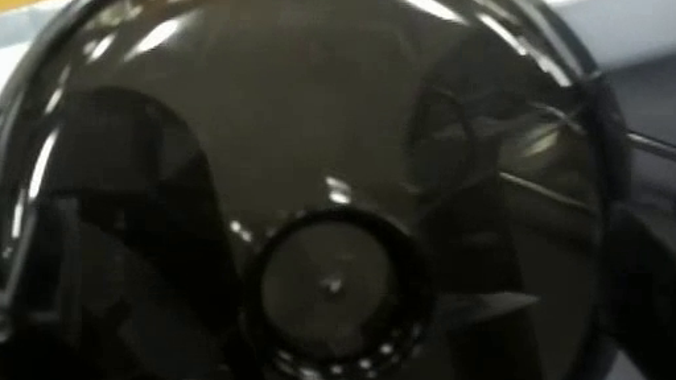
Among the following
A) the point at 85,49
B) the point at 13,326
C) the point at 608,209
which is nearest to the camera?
the point at 13,326

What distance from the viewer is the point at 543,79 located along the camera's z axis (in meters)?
0.177

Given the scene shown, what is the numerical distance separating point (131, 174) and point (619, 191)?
87 mm

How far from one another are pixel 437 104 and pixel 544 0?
0.092 feet

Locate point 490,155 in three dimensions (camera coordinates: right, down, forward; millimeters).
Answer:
(26, -6, 176)

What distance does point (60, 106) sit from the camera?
161mm

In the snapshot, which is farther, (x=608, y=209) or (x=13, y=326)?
(x=608, y=209)

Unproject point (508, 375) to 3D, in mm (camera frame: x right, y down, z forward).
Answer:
(29, 33, 183)

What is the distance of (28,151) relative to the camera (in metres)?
0.160

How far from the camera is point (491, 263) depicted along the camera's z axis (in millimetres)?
178

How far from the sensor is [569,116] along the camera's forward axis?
0.178 meters

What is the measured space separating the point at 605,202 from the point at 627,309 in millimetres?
24

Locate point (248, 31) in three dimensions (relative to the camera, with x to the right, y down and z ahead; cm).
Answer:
(-1.5, -2.7, 16.6)

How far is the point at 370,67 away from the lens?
17.0cm

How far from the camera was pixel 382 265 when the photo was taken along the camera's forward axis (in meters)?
0.171

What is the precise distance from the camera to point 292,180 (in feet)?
0.551

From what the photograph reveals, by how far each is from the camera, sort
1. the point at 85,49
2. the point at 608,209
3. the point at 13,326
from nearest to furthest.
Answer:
the point at 13,326, the point at 85,49, the point at 608,209

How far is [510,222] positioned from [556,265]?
12 mm

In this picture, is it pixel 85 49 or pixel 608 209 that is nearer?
pixel 85 49

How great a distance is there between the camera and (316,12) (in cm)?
16.8

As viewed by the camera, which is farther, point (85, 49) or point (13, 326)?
point (85, 49)

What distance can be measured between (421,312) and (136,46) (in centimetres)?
6.7

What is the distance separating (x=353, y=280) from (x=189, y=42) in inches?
1.96
